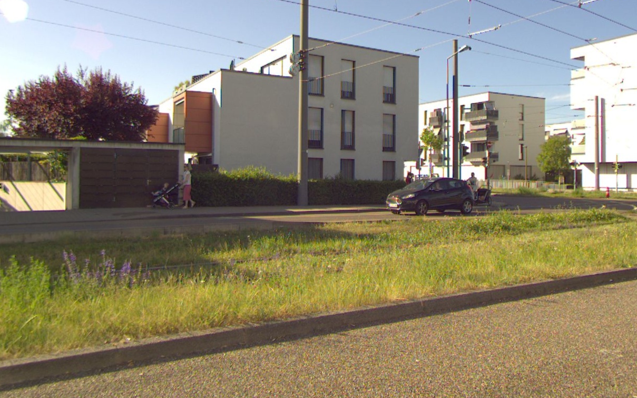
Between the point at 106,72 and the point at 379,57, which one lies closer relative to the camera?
the point at 106,72

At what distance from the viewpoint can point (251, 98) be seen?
1080 inches

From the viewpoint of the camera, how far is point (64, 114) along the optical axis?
26.0 metres

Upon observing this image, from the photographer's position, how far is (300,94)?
24311mm

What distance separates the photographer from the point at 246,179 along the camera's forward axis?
2336 centimetres

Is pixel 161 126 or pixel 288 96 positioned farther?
pixel 161 126

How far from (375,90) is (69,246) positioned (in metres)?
25.0

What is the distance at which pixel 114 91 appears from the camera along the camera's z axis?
27.7 m

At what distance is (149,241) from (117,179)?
37.0 feet

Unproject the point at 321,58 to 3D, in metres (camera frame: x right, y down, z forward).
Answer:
(0.18, -7.84, 29.72)

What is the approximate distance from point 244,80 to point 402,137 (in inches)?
449

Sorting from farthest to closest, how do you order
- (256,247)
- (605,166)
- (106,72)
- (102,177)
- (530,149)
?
(530,149) → (605,166) → (106,72) → (102,177) → (256,247)

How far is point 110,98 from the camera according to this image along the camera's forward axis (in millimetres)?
27810

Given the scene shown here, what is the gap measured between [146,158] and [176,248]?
12855mm

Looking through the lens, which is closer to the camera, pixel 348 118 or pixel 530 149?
pixel 348 118

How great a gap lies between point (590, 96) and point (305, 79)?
44.3m

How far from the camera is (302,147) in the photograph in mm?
24407

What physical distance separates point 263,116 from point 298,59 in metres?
4.66

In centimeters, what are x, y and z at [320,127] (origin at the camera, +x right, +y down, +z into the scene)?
(8, -398, 2991)

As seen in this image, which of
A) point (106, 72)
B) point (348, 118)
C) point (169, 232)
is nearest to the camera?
point (169, 232)

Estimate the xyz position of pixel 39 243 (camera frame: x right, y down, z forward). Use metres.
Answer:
(-5.35, 0.81, 9.95)

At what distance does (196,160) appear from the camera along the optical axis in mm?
26037

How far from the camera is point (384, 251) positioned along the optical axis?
9.62 m
